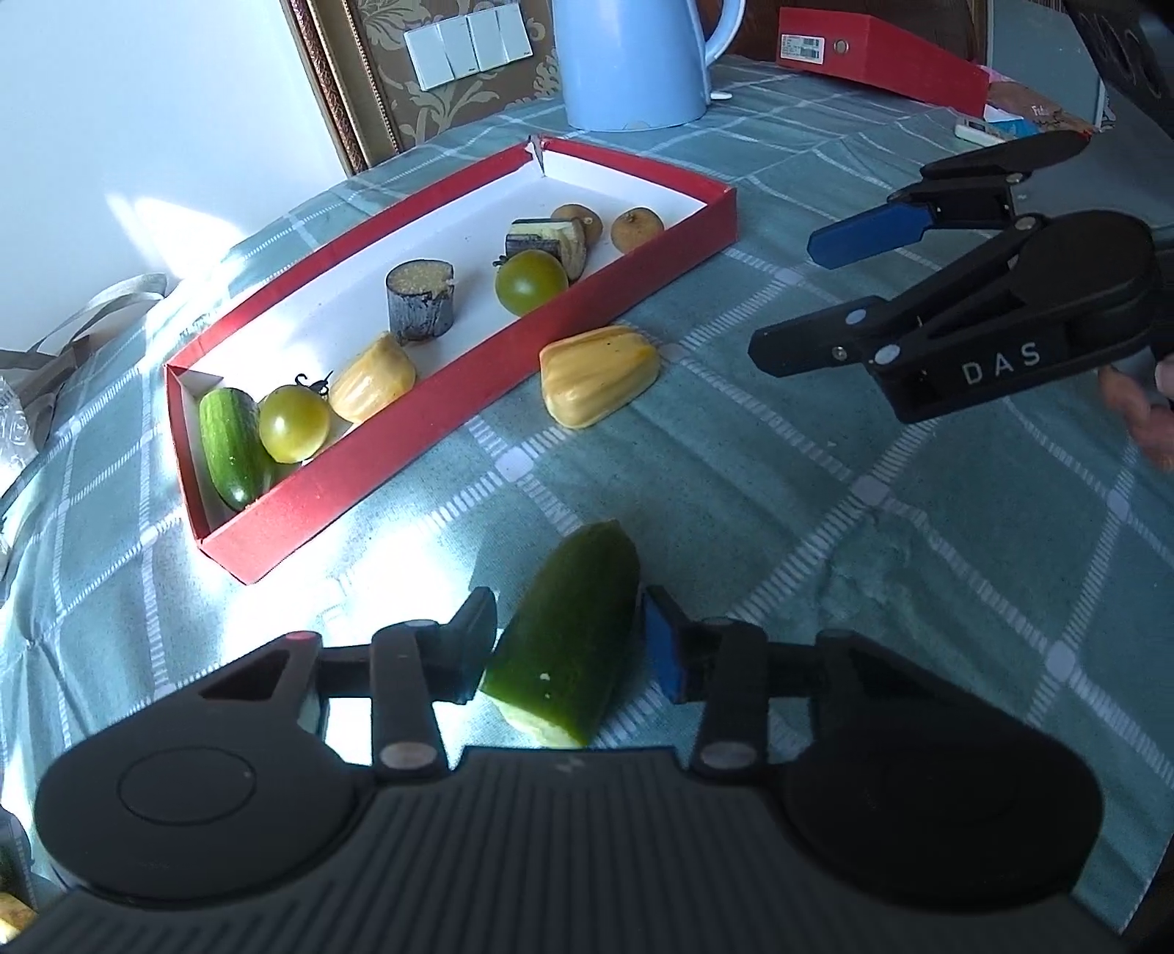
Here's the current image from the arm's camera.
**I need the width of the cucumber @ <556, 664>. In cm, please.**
About 3.2 cm across.

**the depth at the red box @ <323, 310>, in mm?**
Maybe 318 mm.

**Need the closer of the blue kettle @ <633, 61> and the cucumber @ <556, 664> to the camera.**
Should be the cucumber.

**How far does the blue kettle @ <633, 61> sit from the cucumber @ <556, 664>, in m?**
Roughly 0.515 m in a straight line.

